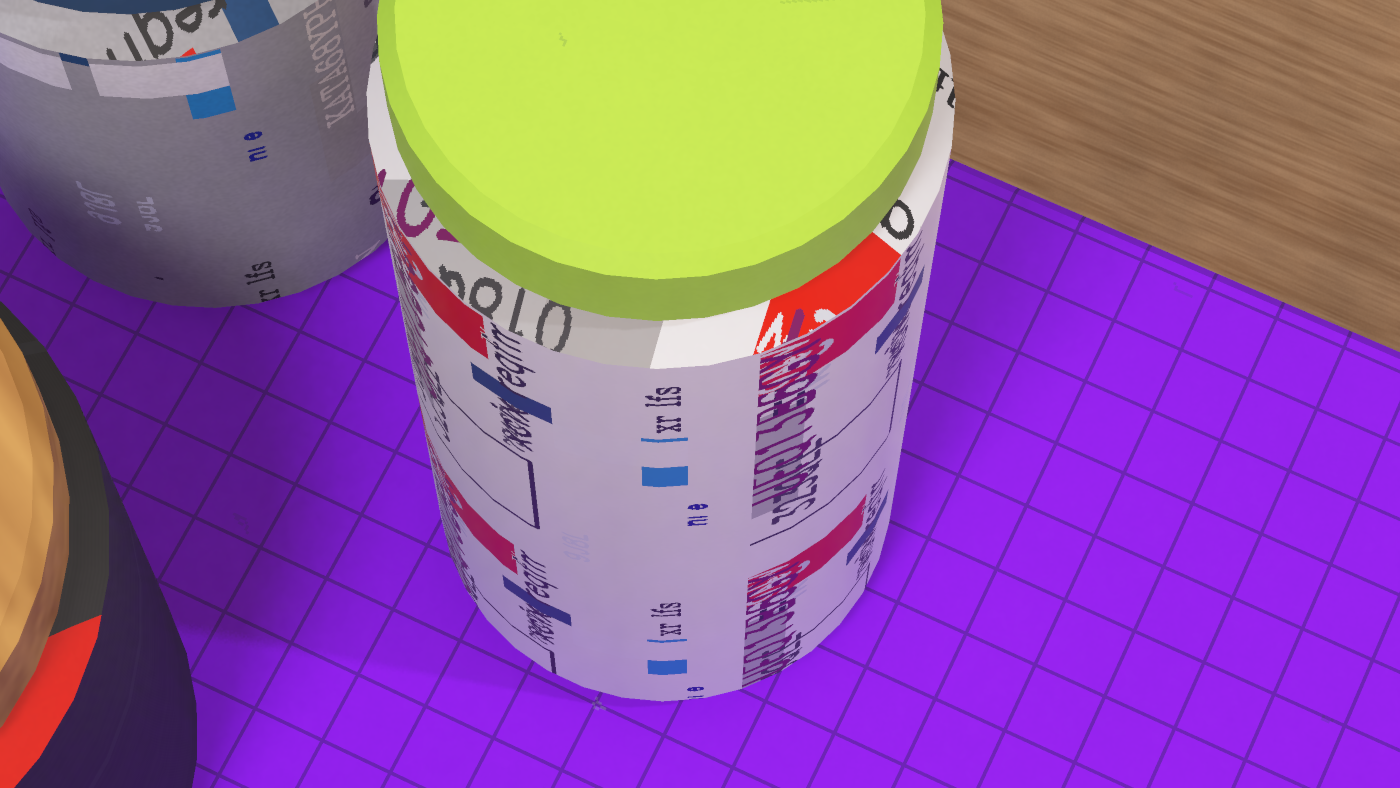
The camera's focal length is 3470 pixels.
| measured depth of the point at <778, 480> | 41 centimetres. |
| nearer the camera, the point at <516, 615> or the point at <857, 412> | The point at <857, 412>. |
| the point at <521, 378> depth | 38 centimetres. |
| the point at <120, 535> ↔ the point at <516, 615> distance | 7 centimetres. |
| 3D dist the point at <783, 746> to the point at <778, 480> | 9 centimetres. |
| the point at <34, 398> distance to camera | 40 centimetres. |
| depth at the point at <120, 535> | 42 centimetres. |
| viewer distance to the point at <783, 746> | 49 centimetres. |
